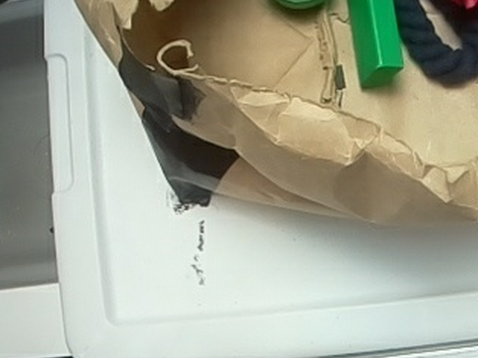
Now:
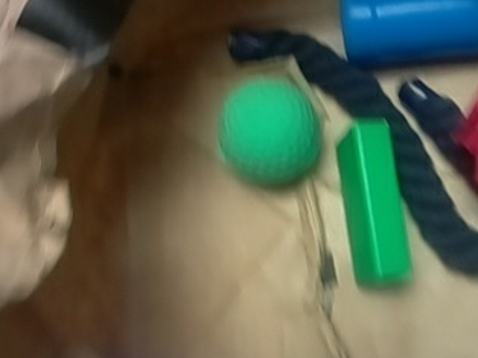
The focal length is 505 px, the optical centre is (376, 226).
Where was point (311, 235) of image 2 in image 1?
[326, 49]
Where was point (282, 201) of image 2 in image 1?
[304, 27]
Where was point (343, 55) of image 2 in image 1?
out of view
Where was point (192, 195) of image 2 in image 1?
[234, 22]
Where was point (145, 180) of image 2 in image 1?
[197, 10]
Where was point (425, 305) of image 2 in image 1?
[412, 103]
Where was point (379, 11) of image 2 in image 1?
out of view
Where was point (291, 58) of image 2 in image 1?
out of view
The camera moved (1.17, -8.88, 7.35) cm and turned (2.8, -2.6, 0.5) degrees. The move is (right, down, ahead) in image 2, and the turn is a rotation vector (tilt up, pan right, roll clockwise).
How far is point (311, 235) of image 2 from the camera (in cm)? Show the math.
Same point in image 1: (326, 49)
Lens distortion: small
With the camera's turn undone = (326, 49) rotated by (-2.8, 2.6, -0.5) degrees = (348, 77)
Parallax in y = 77 - 235 = -158 px
Pixels from centre = 77 - 226 = -149 px
Depth = (focal length * move down - pixels from centre * move ahead) / parallax = (505 * (-8.88) - (-149) * 7.35) / (-158) = (-4484.4 - (-1095.15)) / (-158) = -3389.25 / (-158) = 21.5 cm
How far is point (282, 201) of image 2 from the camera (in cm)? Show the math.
Same point in image 1: (304, 27)
Lens distortion: small
With the camera's turn undone = (304, 27) rotated by (-2.8, 2.6, -0.5) degrees = (327, 57)
Parallax in y = 57 - 201 = -144 px
Pixels from centre = 57 - 226 = -169 px
Depth = (focal length * move down - pixels from centre * move ahead) / parallax = (505 * (-8.88) - (-169) * 7.35) / (-144) = (-4484.4 - (-1242.15)) / (-144) = -3242.25 / (-144) = 22.5 cm
